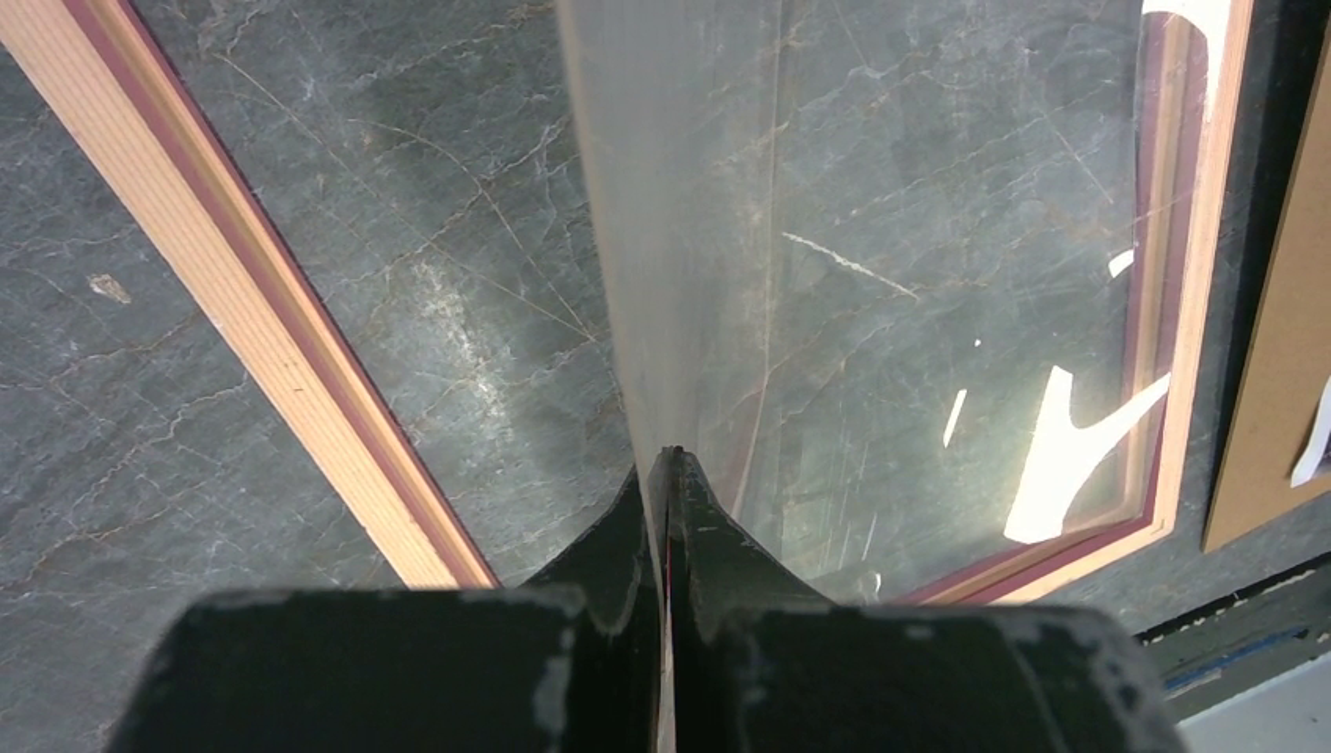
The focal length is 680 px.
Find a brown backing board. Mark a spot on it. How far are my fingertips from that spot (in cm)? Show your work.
Where the fingertips would meet: at (667, 463), depth ≈ 14.9 cm
Brown backing board: at (90, 58), depth ≈ 15.6 cm
Ahead = object depth - fingertip depth = 15.6 - 14.9 = 0.7 cm
Right of the fingertips ≈ -13.4 cm
Down from the fingertips ≈ -9.3 cm
Total distance = √(ahead² + right² + down²) = √(0.7² + (-13.4)² + (-9.3)²) = 16.3 cm
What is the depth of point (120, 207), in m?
0.18
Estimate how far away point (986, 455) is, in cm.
31.8
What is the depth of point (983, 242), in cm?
26.2
